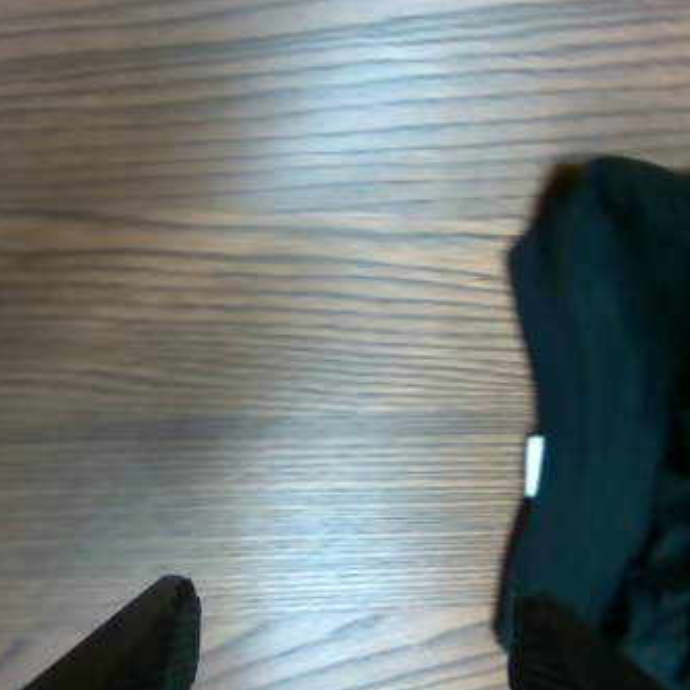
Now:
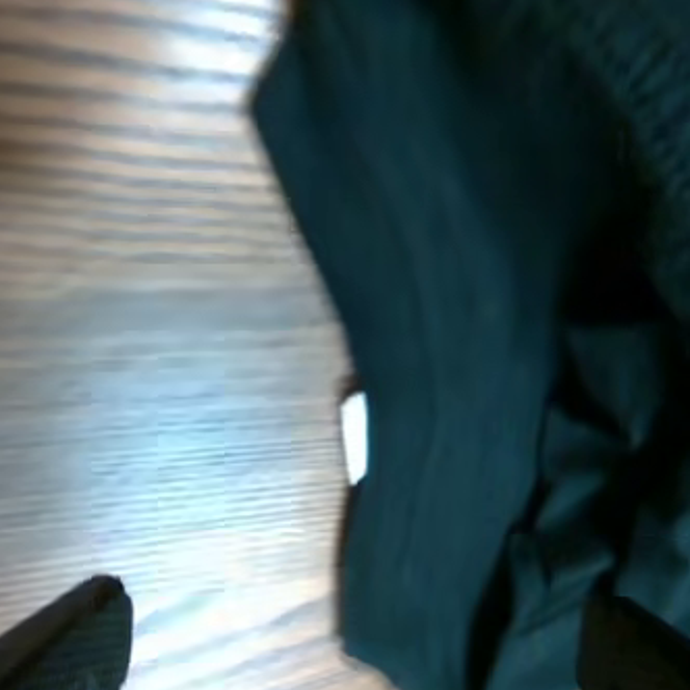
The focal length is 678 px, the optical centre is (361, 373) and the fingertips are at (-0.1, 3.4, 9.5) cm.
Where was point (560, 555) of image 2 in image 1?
[666, 585]
